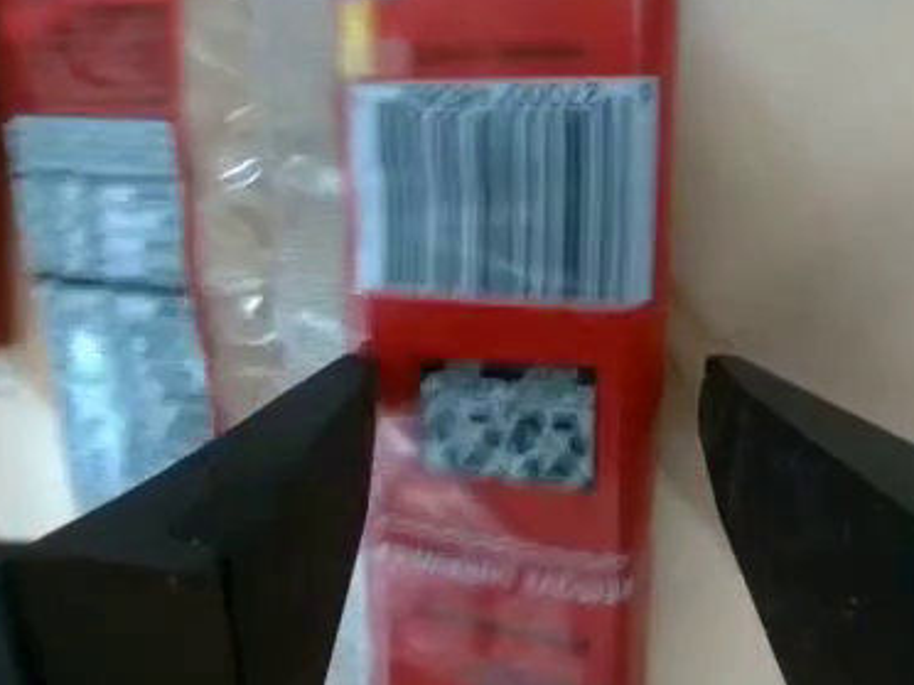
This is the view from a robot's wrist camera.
### Is the breadth of the barcode near (504, 165) smaller than 80 mm? Answer in JSON.
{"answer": true}

### Need depth of the barcode near (504, 165) from the camera. I need it in millimetres. Answer in JSON.
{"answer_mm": 97}

